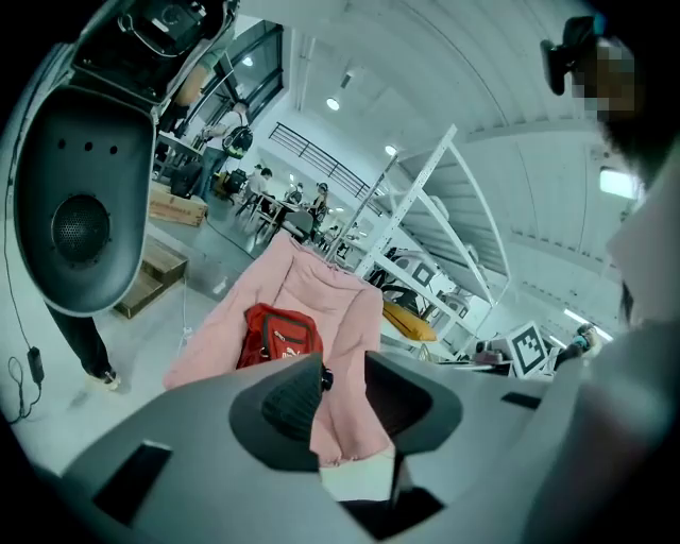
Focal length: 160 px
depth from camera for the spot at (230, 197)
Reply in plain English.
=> 3.7 m, roughly.
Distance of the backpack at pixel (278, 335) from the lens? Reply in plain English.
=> The camera is 0.5 m from the backpack at pixel (278, 335).
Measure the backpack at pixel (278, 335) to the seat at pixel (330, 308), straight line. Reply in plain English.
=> Roughly 0.3 m.
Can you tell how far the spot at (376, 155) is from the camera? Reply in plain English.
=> The camera is 5.4 m from the spot at (376, 155).
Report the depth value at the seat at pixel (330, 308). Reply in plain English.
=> I'd estimate 0.7 m.
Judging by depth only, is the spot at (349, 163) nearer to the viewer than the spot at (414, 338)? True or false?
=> false
